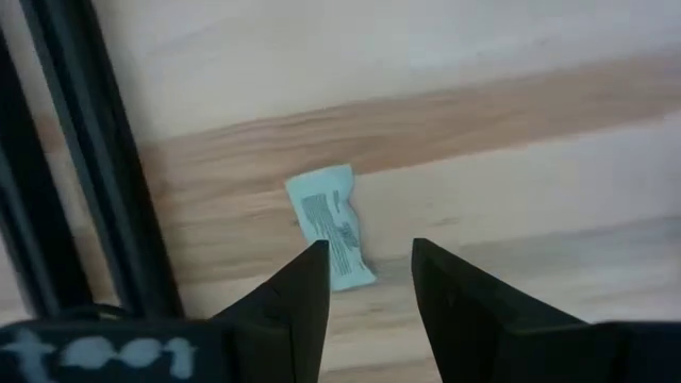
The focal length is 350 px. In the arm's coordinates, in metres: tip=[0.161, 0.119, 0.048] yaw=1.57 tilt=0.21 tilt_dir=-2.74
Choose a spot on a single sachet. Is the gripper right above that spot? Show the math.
Single sachet: at (332, 226)
Spot straight below the gripper: (374, 215)
Offset right in the image ≈ -0.021 m
Offset up in the image ≈ -0.006 m
Image right, in the arm's axes = (cos(yaw), sin(yaw)) = (cos(1.57), sin(1.57)) = (0.001, 1.000)
Image up, in the arm's axes = (-sin(yaw), cos(yaw)) = (-1.000, 0.001)
Move = offset right × image right + offset up × image up = -0.021 × (0.001, 1.000) + (-0.006) × (-1.000, 0.001) = (0.006, -0.021) m
Goal = tip + move = (0.161, 0.119) + (0.006, -0.021) = (0.167, 0.098) m
Length of the move = √(0.006² + (-0.021)²) = 0.022 m
Lined up (within 0.02 m)? 0.022 ≥ 0.02, so no
